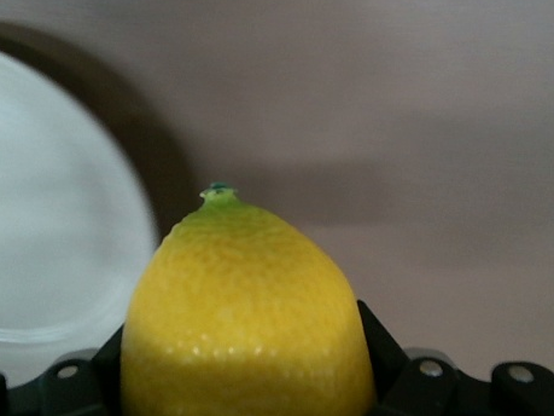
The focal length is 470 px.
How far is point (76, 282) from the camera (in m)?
0.23
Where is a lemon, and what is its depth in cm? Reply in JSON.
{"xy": [243, 327], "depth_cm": 9.5}
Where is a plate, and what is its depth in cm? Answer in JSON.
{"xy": [28, 235], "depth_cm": 22.9}
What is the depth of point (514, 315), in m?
0.23
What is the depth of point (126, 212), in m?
0.22
